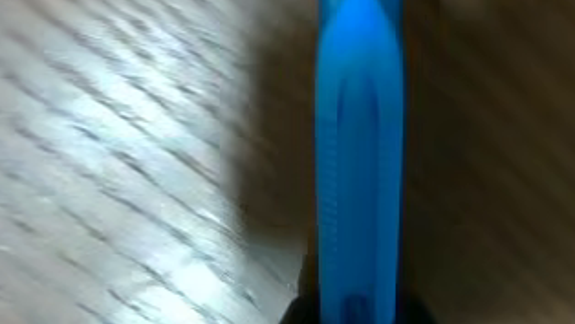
**In this picture, how far from the camera is the spot at (207, 123) (cm)?**
approximately 8.9 cm

**Please give distance of the spot at (535, 215) from the spot at (185, 127). Report lengths in cm.**
approximately 5.5 cm

**how about the spot at (191, 264), is it farther than 6 cm from the camera**
yes

**Estimate the real-world distance between the spot at (26, 147) and the spot at (191, 264). Report lengths in cm.**
approximately 3.1 cm

**What is the true 3D distance from the spot at (207, 123) to the spot at (107, 33) (cm)?**
approximately 1.9 cm

